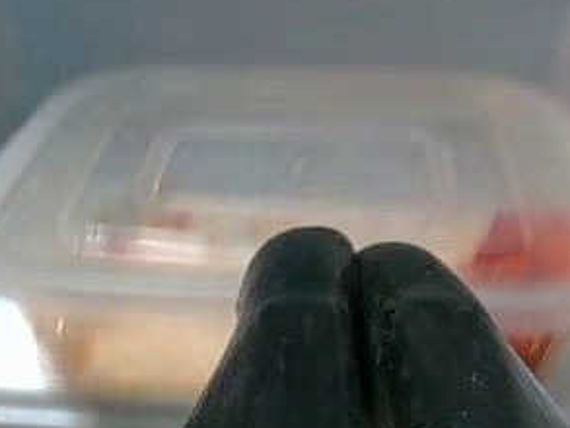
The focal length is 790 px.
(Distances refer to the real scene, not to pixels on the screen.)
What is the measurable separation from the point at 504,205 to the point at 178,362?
106 millimetres

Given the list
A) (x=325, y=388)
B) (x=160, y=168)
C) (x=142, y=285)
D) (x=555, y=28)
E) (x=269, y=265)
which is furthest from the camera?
(x=555, y=28)

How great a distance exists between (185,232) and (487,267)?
8.1cm

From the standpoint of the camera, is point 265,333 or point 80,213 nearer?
point 265,333

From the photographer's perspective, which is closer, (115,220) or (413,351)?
(413,351)

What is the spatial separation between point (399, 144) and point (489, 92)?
0.047 m

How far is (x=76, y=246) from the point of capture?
0.212 metres

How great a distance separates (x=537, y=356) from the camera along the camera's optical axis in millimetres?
210

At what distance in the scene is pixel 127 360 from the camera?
9.34 inches

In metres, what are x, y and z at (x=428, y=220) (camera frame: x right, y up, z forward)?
(0.040, -0.002, 0.220)

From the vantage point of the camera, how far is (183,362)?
0.234 m

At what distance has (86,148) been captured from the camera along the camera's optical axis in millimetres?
254

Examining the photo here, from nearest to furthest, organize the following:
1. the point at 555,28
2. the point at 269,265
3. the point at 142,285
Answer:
the point at 269,265, the point at 142,285, the point at 555,28

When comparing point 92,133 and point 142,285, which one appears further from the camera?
point 92,133

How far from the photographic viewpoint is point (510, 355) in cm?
7.0

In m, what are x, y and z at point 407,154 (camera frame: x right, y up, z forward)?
(0.038, 0.019, 0.247)

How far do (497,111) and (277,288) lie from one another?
0.665ft

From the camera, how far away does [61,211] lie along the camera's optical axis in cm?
22.6

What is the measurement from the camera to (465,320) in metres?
0.071

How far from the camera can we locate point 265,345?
69 millimetres

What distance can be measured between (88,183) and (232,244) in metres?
0.055

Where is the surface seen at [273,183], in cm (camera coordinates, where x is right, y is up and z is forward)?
(-0.4, 0.9, 24.0)
